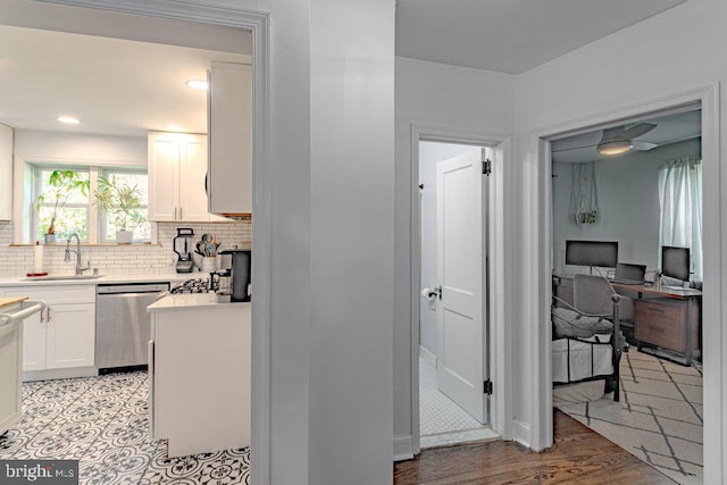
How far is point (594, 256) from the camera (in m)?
2.639
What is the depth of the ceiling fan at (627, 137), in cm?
238.5
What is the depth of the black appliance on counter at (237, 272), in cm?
252.3
